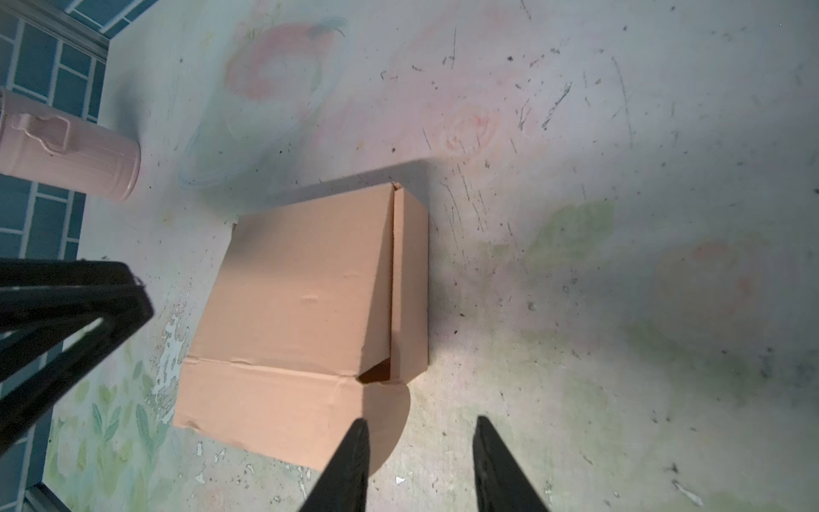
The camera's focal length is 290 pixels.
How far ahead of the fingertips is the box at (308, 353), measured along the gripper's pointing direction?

Around 51 millimeters forward.

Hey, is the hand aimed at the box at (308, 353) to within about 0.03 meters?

No.

